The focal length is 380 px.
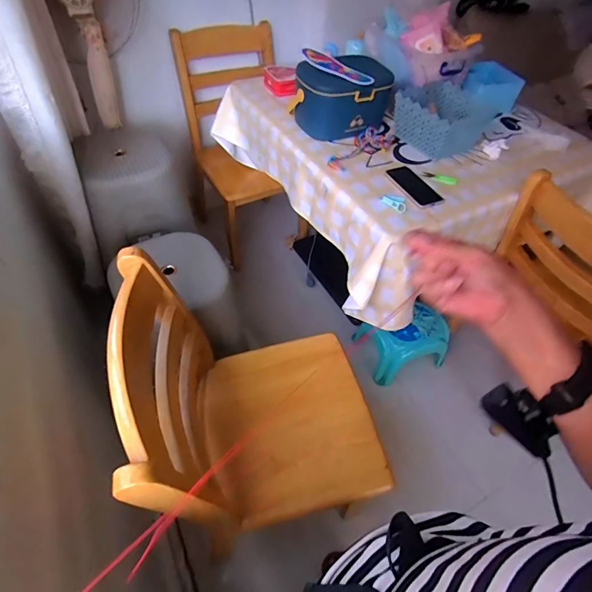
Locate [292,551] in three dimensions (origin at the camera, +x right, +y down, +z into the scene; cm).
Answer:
(-1.0, 79.1, 117.1)

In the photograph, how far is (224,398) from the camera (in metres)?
0.973

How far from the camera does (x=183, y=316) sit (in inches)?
31.79

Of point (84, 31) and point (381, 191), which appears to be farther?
point (84, 31)

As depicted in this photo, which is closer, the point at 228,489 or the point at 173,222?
the point at 228,489

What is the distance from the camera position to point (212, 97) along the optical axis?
5.257 ft

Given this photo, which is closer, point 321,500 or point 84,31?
point 321,500

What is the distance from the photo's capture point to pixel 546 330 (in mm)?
343

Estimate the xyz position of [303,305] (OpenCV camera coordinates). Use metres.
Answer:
(0.038, 0.046, 1.838)

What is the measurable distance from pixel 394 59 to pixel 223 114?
0.610 meters

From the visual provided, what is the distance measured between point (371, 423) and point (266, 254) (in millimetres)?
1109

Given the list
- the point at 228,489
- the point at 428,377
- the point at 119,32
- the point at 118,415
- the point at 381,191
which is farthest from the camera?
the point at 428,377

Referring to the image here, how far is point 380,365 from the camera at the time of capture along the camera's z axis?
1509 millimetres

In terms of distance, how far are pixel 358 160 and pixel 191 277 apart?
0.572m

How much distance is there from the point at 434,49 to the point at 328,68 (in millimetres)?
329

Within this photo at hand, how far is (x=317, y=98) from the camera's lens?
106.7cm

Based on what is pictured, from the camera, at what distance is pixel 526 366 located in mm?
355

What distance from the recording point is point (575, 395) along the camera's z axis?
340mm

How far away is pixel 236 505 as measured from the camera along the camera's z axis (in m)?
0.801

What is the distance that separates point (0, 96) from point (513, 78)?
1.553 meters

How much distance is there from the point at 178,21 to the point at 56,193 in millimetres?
1084

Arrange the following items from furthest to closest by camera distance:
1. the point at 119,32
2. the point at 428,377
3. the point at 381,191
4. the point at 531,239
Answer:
the point at 428,377
the point at 119,32
the point at 531,239
the point at 381,191

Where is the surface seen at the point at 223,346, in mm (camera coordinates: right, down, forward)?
(-210, 146, 1089)
